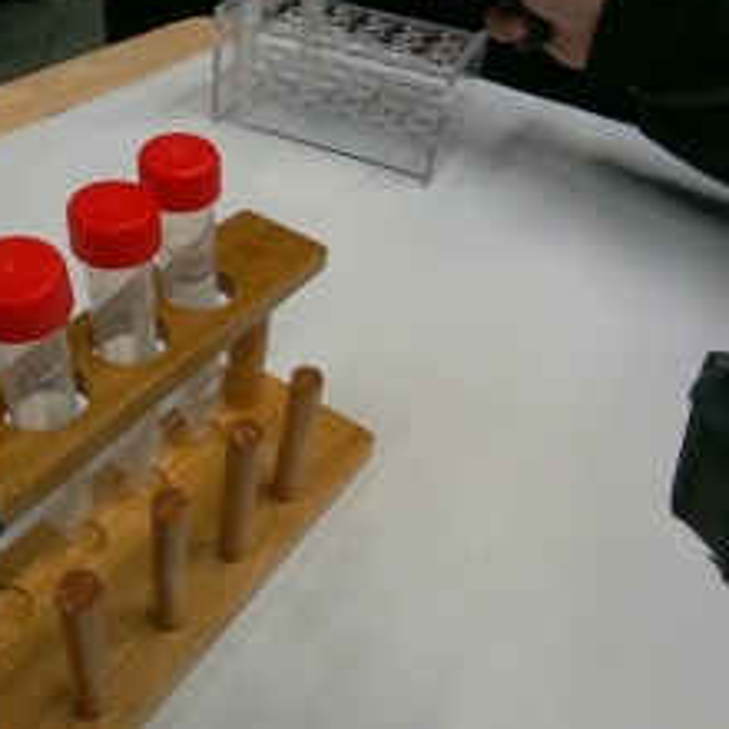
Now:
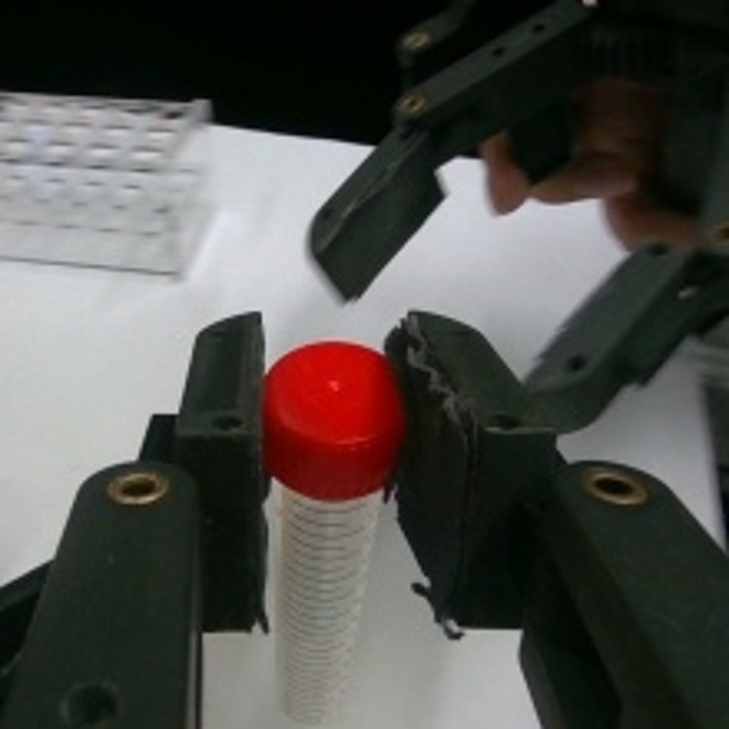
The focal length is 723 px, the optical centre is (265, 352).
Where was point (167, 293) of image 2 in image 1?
[413, 193]
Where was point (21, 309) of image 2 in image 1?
[286, 176]
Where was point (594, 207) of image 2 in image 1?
out of view
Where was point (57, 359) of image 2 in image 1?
[317, 219]
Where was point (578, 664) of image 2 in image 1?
on the gripper
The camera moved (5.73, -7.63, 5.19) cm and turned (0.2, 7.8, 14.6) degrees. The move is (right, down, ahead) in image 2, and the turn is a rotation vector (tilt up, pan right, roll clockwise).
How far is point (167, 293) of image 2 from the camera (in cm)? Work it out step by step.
Match in image 1: (413, 193)
Lens distortion: small
With the camera's turn undone = (413, 193) rotated by (-0.2, -7.8, -14.6) degrees = (270, 179)
Shift in y = 179 - 293 = -114 px
Pixels from centre = 179 - 352 = -173 px
Depth = (focal length * move down - pixels from centre * move ahead) / shift = (723 * (-7.63) - (-173) * 5.19) / (-114) = (-5516.49 - (-897.87)) / (-114) = -4618.62 / (-114) = 40.5 cm
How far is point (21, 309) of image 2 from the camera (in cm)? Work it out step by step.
Match in image 1: (286, 176)
Lens distortion: small
With the camera's turn undone = (286, 176) rotated by (-0.2, -7.8, -14.6) degrees = (143, 190)
Shift in x = 143 - 21 = 122 px
Pixels from centre = 143 - 265 = -122 px
Depth = (focal length * move right - pixels from centre * move ahead) / shift = (723 * 5.73 - (-122) * 5.19) / 122 = (4142.79 - (-633.18)) / 122 = 4775.97 / 122 = 39.1 cm
